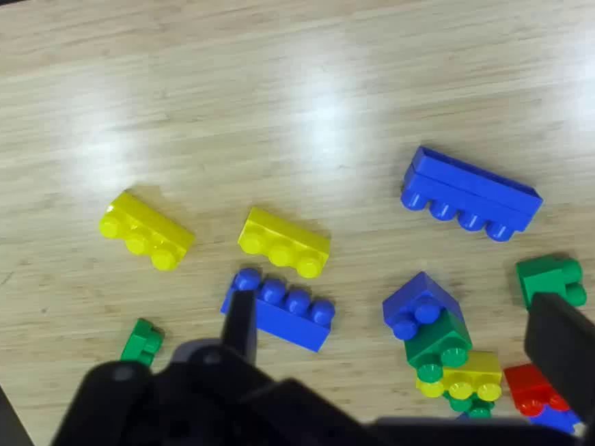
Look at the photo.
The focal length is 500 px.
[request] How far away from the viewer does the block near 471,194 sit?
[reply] 49.9cm
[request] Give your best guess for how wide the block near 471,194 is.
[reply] 6.1cm
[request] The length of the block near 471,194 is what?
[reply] 13.6cm
